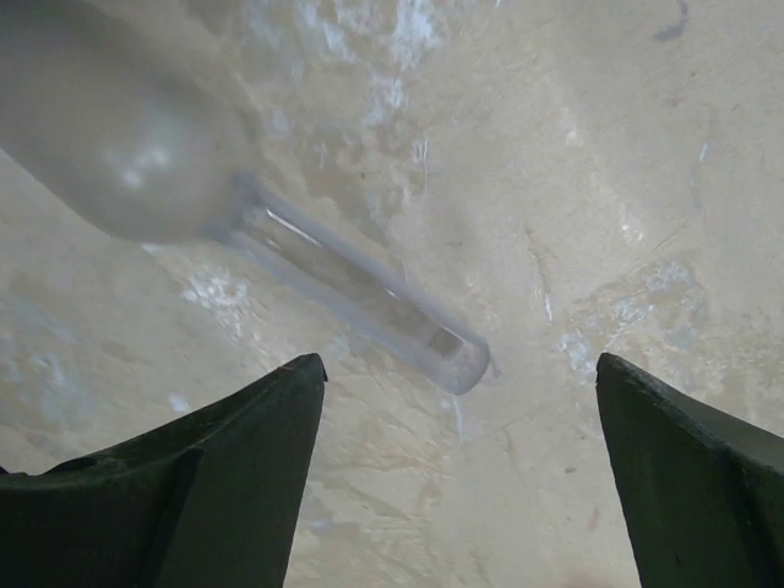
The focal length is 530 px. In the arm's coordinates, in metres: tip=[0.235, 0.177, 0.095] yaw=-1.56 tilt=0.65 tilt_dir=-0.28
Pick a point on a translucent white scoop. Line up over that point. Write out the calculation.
Translucent white scoop: at (130, 141)
Spot straight below the gripper: (414, 321)
Gap right in the picture ≈ -0.104 m
Gap up in the picture ≈ 0.074 m
Picture right, in the arm's axes = (cos(yaw), sin(yaw)) = (cos(-1.56), sin(-1.56)) = (0.011, -1.000)
Picture up, in the arm's axes = (-sin(yaw), cos(yaw)) = (1.000, 0.011)
Move = gap right × picture right + gap up × picture up = -0.104 × (0.011, -1.000) + 0.074 × (1.000, 0.011) = (0.073, 0.105) m
New position = tip + move = (0.235, 0.177) + (0.073, 0.105) = (0.308, 0.282) m
Distance to move = √(0.073² + 0.105²) = 0.128 m
Lined up before the move (within 0.02 m)? 0.128 ≥ 0.02, so no
